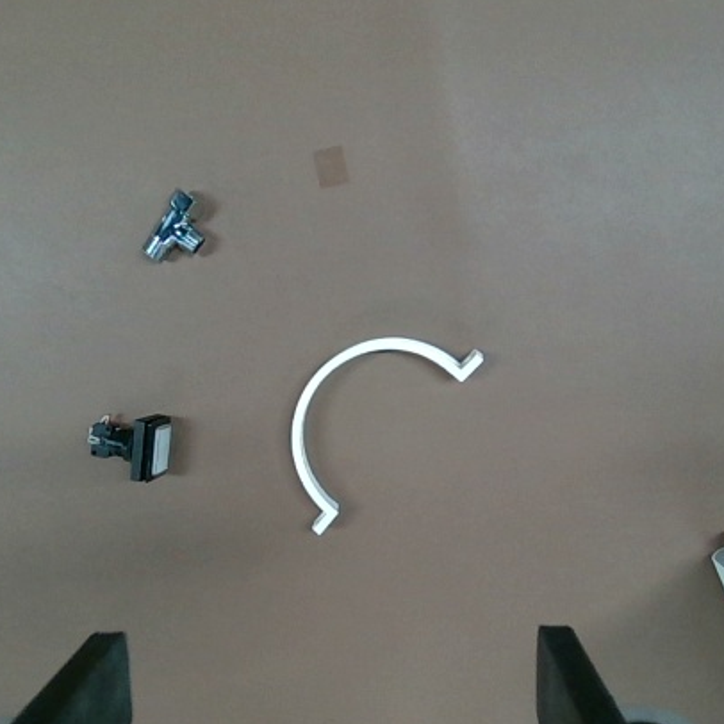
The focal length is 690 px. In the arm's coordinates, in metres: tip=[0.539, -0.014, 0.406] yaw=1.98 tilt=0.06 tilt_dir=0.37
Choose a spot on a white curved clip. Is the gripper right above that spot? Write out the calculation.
White curved clip: pixel (459, 370)
Where the gripper would land: (368, 387)
Error right in the image ≈ 0.072 m
Error up in the image ≈ 0.015 m
Image right, in the arm's axes = (cos(yaw), sin(yaw)) = (cos(1.98), sin(1.98)) = (-0.398, 0.917)
Image up, in the arm's axes = (-sin(yaw), cos(yaw)) = (-0.917, -0.398)
Move = error right × image right + error up × image up = 0.072 × (-0.398, 0.917) + 0.015 × (-0.917, -0.398) = (-0.042, 0.060) m
New position = tip + move = (0.539, -0.014) + (-0.042, 0.060) = (0.497, 0.046) m
Length of the move = √((-0.042)² + 0.060²) = 0.073 m
Lined up (within 0.02 m)? 0.073 ≥ 0.02, so no
